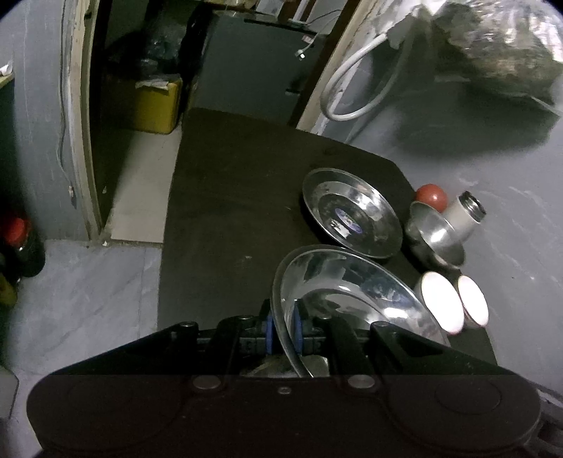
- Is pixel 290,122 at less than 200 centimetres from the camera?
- yes
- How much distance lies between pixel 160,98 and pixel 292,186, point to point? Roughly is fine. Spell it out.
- one hundred thirty-five centimetres
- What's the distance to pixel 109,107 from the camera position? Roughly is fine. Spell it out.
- one hundred sixteen centimetres
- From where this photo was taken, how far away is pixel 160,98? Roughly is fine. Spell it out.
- one hundred twenty-three centimetres
